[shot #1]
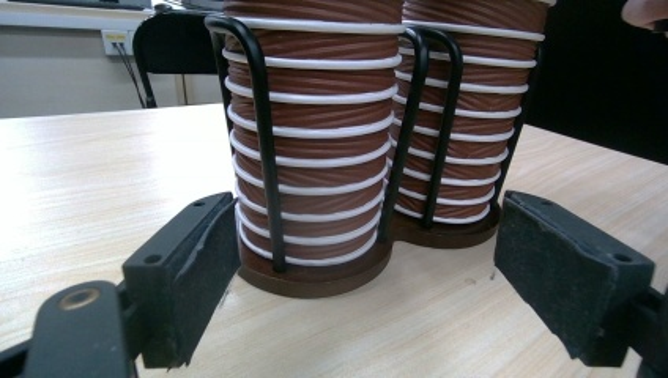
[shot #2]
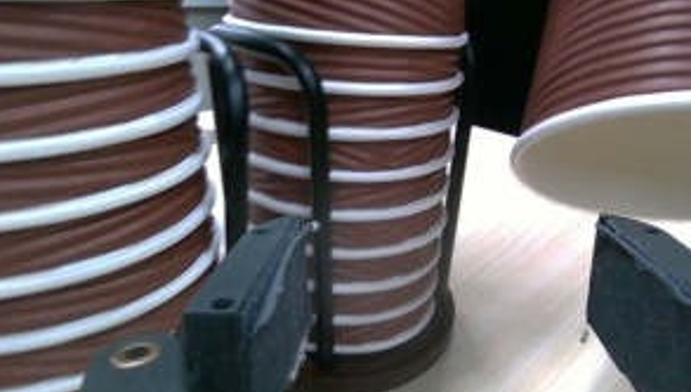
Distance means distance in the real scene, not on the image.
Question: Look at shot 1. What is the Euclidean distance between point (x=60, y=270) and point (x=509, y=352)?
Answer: 23.5 cm.

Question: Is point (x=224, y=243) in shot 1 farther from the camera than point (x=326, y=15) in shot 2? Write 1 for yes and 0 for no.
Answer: 0

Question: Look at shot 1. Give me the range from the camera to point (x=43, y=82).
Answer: 121.9 cm.

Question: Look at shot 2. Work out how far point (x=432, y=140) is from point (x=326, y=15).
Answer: 5.6 cm.

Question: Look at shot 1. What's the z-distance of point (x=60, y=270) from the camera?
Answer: 18.6 cm.

